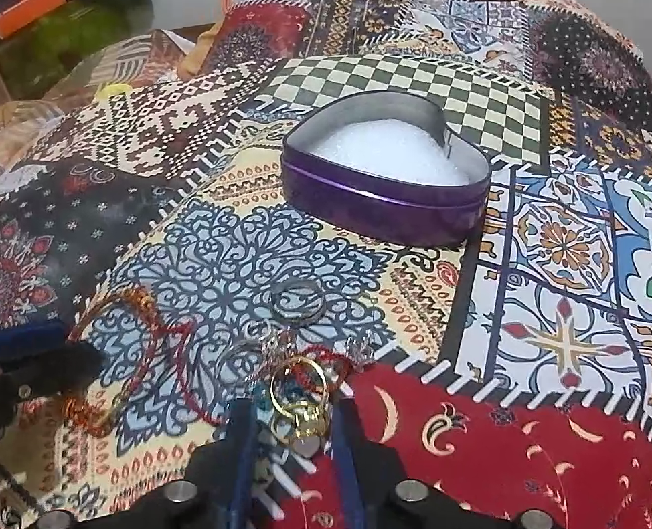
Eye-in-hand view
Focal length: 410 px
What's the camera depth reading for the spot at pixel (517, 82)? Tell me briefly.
Close to 299 mm.
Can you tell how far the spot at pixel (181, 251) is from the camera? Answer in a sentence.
It's 184 mm away.
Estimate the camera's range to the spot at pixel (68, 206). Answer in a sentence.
The depth is 227 mm.
